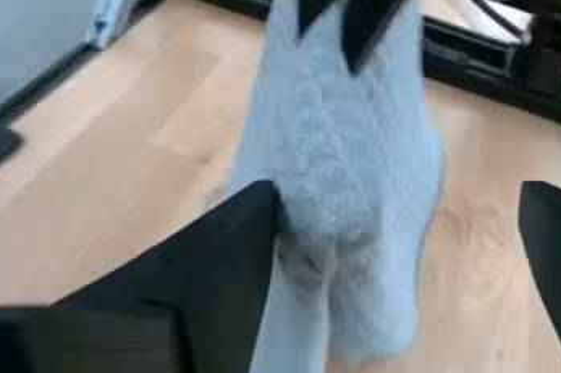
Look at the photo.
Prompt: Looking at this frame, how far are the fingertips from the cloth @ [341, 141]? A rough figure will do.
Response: Around 0.02 meters, I'd say.

